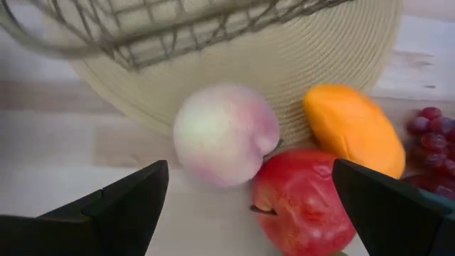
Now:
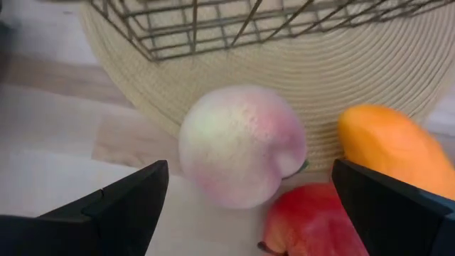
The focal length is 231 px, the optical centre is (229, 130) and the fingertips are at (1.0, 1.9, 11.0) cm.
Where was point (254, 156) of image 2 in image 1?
[239, 144]
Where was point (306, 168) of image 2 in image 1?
[281, 145]
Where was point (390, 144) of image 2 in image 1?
[345, 115]
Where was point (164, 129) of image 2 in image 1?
[156, 131]
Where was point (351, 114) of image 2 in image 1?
[313, 95]
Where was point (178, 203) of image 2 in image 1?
[179, 191]
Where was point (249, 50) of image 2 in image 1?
[218, 47]
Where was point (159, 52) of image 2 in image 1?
[137, 61]
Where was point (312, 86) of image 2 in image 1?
[278, 72]
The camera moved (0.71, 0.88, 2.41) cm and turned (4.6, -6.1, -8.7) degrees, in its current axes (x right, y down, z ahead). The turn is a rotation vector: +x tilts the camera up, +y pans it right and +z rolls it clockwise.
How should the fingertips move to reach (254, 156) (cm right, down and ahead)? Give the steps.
Same point in image 1: (239, 144)
Lens distortion: small
Corrected for the turn = (239, 144) rotated by (-4.6, 6.1, 8.7) degrees = (260, 166)
Parallax in y = 166 - 156 = 10 px
Pixels from centre = 166 - 130 = 36 px
Depth = (focal length · move down - pixels from centre · move ahead) / parallax = (231 · 0.88 - 36 · 2.41) / 10 = (203.28 - 86.76) / 10 = 116.52 / 10 = 11.7 cm
Right of the camera = (x - centre x) · depth / focal length = (254 - 229) · 11.7 / 231 = 1.3 cm
Down from the camera = (y - centre y) · depth / focal length = (156 - 130) · 11.7 / 231 = 1.3 cm
From the fingertips = (right, down, depth) - fingertips = (1.3, 1.3, 11.7) - (1.0, 1.9, 11.0) = (0.3, -0.6, 0.7) cm
Is that point where the fingertips would close? maybe
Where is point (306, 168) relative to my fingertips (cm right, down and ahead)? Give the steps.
Same point in image 1: (281, 145)
Lens distortion: small
Corrected for the turn = (281, 145) rotated by (-4.6, 6.1, 8.7) degrees = (304, 174)
Parallax in y = 174 - 168 = 6 px, too small to triangulate
Depth ≈ 18.8 cm
Right of the camera = (x - centre x) · depth / focal length = (306 - 229) · 18.8 / 231 = 6.3 cm
Down from the camera = (y - centre y) · depth / focal length = (168 - 130) · 18.8 / 231 = 3.1 cm
From the fingertips = (right, down, depth) - fingertips = (6.3, 3.1, 18.8) - (1.0, 1.9, 11.0) = (5.3, 1.2, 7.8) cm
Is that point where the fingertips would close? no
